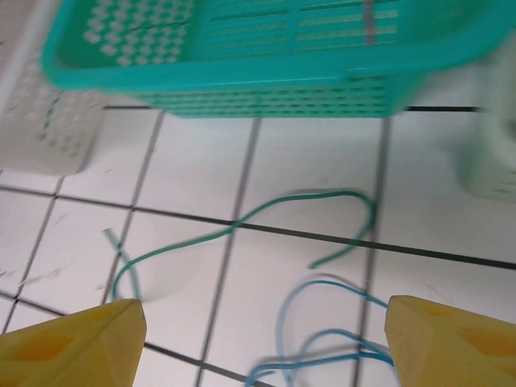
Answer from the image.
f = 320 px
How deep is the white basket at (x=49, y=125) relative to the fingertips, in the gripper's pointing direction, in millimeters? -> 187 mm.
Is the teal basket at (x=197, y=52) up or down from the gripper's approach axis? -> Up.
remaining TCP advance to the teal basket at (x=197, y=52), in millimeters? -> 265 mm.
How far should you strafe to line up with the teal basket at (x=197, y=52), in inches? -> Left by 2.4 in.
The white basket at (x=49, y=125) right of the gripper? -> No.
